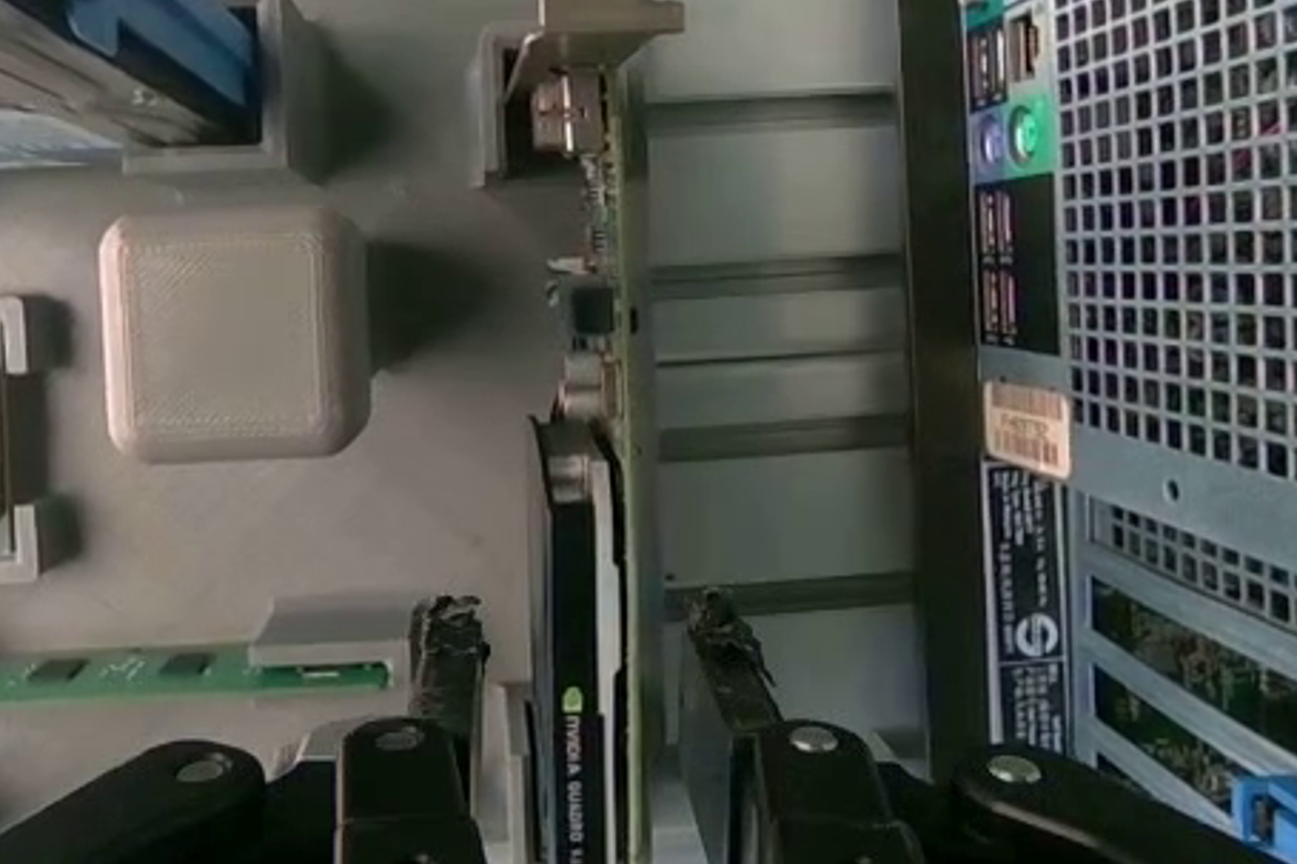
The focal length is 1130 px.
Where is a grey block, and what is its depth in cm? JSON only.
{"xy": [235, 329], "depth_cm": 12.7}
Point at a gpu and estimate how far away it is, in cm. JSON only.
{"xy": [585, 557], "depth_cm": 19.4}
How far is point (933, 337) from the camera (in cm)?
26.0
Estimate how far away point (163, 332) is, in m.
0.127
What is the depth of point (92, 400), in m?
0.265
